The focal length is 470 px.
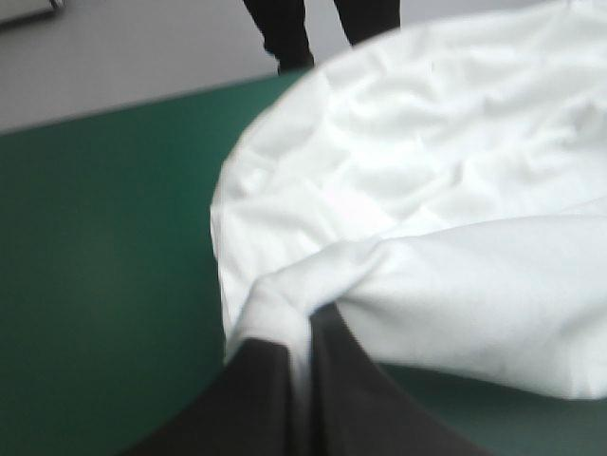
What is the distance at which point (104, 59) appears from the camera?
67.28 inches

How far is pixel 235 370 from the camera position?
0.267 feet

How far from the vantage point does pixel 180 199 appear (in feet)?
1.242

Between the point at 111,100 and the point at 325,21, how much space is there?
0.770m

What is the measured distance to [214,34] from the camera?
1.707 metres

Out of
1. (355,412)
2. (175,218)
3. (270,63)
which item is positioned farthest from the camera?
(270,63)

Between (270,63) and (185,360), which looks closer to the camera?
(185,360)

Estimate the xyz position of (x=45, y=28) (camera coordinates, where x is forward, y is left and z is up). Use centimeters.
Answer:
(181.9, 97.2, 67.8)

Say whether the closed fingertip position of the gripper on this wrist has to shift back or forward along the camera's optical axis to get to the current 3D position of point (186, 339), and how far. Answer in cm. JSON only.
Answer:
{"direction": "forward", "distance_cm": 20.2}

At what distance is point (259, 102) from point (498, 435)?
0.309 metres

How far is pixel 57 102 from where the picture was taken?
5.348ft

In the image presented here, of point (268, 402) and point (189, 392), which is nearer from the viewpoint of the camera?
point (268, 402)

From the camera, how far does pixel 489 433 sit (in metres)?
0.275

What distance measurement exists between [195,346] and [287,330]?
243 millimetres

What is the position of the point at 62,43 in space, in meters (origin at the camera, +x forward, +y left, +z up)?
(1.771, 0.887, 0.603)

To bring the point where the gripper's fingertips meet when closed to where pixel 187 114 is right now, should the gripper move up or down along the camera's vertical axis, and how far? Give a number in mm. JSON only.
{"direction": "up", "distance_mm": 113}

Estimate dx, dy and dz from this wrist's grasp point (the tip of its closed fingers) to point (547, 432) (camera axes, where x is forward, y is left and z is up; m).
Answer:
(0.152, -0.141, -0.099)

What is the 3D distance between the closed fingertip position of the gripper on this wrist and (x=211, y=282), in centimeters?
23.2

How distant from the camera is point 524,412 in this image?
278mm

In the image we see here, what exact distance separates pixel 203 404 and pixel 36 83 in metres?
1.909

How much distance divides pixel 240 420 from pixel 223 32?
5.849 ft

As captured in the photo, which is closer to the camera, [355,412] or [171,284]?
[355,412]

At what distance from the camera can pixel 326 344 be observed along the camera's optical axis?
9.0 centimetres

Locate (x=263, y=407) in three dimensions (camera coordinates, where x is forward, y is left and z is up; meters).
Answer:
(0.070, 0.005, -0.030)

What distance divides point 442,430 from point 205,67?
5.527 feet

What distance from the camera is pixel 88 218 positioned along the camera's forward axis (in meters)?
0.377

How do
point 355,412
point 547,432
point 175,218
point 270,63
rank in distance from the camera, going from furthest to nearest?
1. point 270,63
2. point 175,218
3. point 547,432
4. point 355,412
